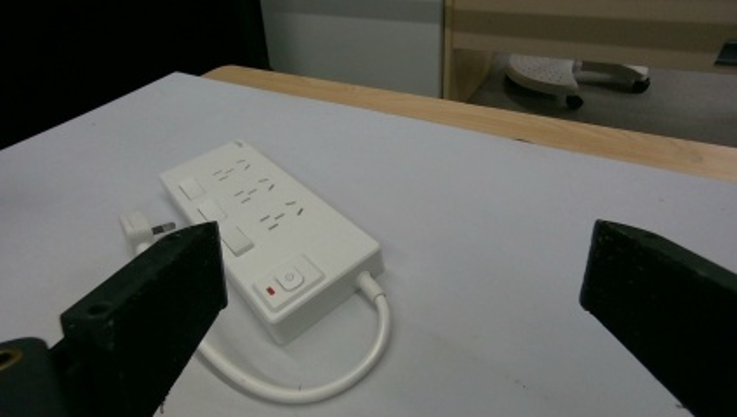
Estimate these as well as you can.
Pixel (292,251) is 2.4 cm above the tabletop.
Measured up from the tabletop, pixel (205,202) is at 2.4 cm.
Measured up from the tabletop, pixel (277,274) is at 2.6 cm.
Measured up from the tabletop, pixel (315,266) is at 2.5 cm.
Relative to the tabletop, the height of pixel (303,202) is 2.4 cm.
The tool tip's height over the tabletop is 12.7 cm.
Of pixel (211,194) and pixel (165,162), pixel (165,162) is lower.
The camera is 20.5 cm above the tabletop.
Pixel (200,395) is 0.0 cm above the tabletop.
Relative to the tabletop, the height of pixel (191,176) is 2.4 cm.
